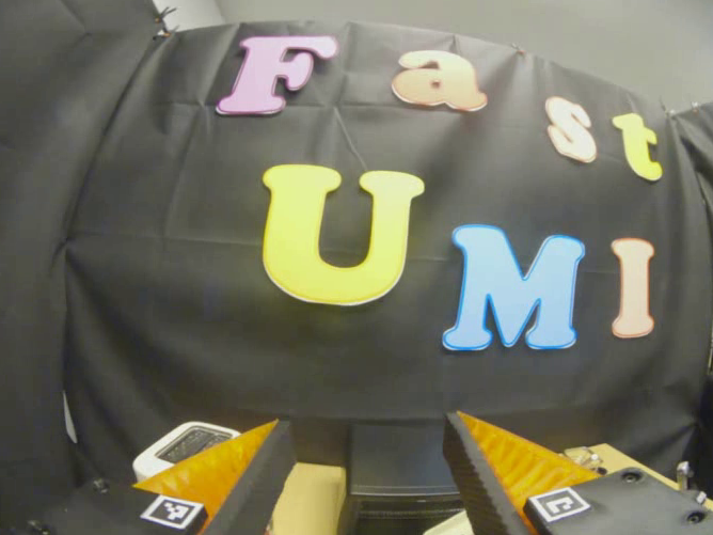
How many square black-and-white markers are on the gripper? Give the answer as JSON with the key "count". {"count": 2}
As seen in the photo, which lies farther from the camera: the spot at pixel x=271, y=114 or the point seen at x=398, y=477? The spot at pixel x=271, y=114 is deeper.
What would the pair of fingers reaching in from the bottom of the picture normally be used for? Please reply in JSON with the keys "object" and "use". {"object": "gripper fingers", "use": "grasping and holding objects"}
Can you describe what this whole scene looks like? A wrinkled black cloth hangs across the background, with large colorful cut-out letters attached to it. At the bottom, two dark gripper fingers with orange parts and square black-and-white markers reach into view. Behind them are a white object with a dark grille or screen and some tan and black items.
